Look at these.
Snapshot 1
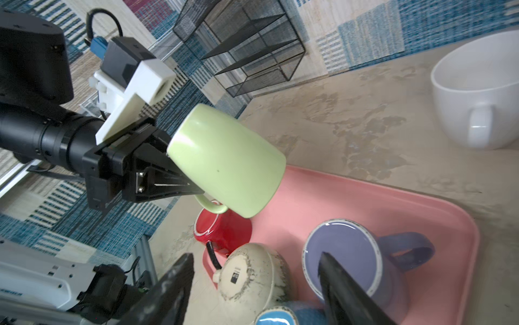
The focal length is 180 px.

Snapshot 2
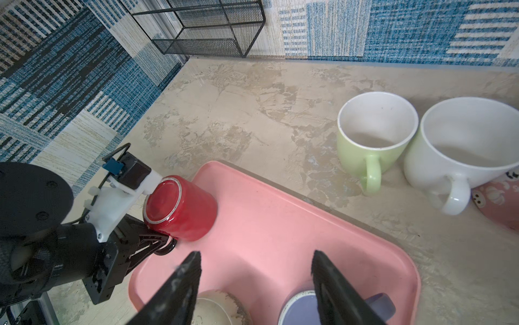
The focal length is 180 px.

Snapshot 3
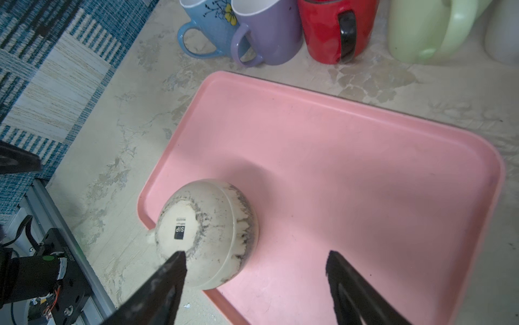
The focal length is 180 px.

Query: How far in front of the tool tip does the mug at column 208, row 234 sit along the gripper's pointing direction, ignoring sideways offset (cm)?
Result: 4.7
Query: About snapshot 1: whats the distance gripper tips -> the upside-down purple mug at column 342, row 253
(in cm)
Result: 12.0
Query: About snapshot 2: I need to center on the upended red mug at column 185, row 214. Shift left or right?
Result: left
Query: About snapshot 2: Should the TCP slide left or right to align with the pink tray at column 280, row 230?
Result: right
